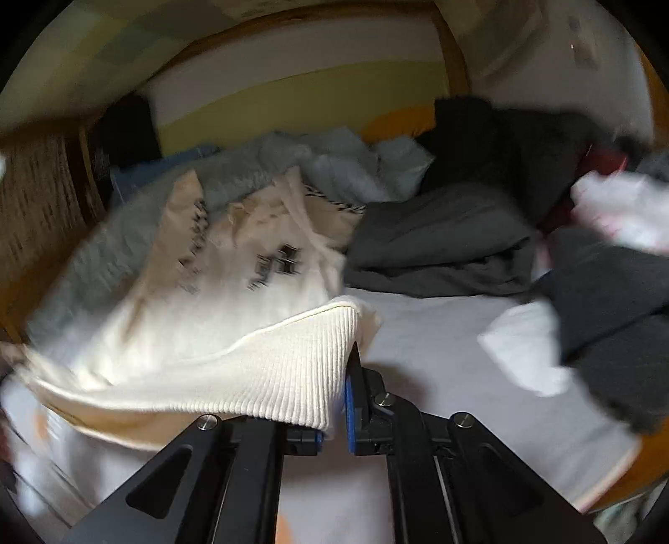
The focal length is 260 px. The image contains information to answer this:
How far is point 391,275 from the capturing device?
0.370 m

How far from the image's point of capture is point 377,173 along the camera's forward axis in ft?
2.268

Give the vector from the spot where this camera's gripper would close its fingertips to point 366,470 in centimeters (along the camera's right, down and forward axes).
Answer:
(2.7, 12.4, 4.9)

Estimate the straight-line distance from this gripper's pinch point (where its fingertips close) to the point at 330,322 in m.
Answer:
0.018

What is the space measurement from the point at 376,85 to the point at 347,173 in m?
0.653

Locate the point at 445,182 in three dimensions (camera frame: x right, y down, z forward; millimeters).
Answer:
(259, -233, 526)

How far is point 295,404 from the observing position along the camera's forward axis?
8.2cm

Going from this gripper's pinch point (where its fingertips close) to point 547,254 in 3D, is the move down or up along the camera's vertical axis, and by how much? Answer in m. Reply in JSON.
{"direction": "up", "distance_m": 0.072}

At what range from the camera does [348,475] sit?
6.95 inches

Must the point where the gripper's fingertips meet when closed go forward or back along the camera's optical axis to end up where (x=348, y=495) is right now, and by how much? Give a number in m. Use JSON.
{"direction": "forward", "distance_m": 0.032}

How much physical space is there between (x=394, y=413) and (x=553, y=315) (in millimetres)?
298

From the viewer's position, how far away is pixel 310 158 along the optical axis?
0.733 m

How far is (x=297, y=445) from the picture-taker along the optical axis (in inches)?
2.74

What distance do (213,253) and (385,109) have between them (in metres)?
0.941

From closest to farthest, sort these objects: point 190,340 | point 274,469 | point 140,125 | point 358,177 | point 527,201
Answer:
point 274,469 < point 190,340 < point 527,201 < point 358,177 < point 140,125

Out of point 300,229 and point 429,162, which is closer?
point 300,229

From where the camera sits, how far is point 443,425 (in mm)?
70

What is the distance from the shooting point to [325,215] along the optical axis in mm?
563

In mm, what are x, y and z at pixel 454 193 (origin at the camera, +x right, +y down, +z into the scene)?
(194, -144, 365)

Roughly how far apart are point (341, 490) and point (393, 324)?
0.665 ft

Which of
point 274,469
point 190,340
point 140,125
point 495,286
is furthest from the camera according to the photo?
point 140,125

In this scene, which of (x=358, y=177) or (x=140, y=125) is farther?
(x=140, y=125)

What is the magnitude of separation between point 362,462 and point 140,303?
57.0 cm

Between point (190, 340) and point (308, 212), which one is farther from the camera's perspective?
point (308, 212)

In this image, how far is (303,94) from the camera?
2.945ft

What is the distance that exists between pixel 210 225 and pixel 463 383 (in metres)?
0.764

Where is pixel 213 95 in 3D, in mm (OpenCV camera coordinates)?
(-550, -860, 854)
